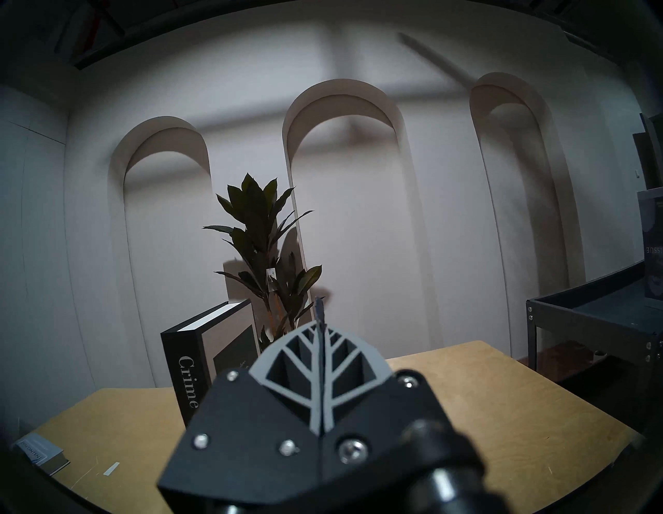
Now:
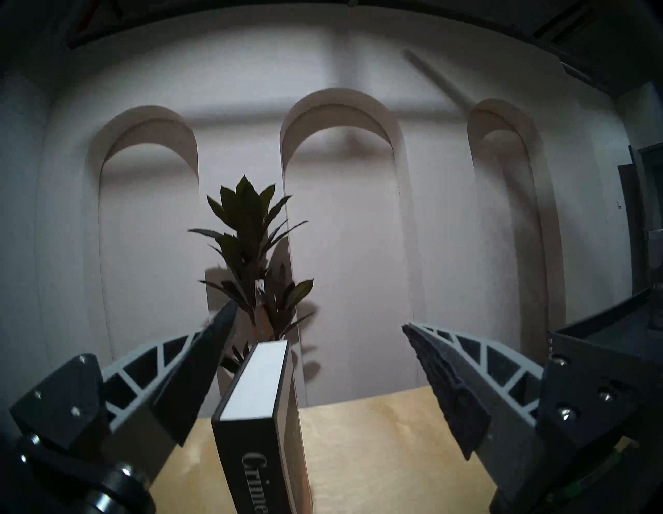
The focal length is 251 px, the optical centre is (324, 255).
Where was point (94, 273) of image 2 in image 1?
[125, 273]
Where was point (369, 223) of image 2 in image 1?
[376, 208]
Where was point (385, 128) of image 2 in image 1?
[386, 113]
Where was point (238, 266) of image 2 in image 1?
[249, 257]
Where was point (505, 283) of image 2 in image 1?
[521, 260]
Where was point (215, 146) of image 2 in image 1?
[223, 148]
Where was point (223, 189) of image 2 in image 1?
[229, 187]
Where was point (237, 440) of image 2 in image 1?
[176, 348]
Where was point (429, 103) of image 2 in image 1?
[428, 84]
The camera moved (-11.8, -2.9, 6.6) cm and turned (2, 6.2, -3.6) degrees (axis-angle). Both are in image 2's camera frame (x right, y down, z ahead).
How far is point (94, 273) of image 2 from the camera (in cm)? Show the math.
Same point in image 1: (125, 273)
Lens distortion: too large to triangulate
Depth ≈ 141.6 cm
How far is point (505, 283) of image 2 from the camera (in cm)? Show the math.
Same point in image 1: (521, 260)
Lens distortion: too large to triangulate
Depth ≈ 181.9 cm
